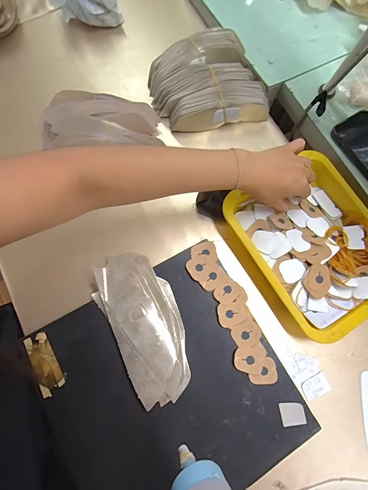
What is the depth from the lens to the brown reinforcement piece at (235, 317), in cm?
38.5
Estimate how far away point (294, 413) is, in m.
0.359
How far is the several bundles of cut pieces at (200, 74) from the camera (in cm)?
48.3
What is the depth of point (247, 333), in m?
0.379
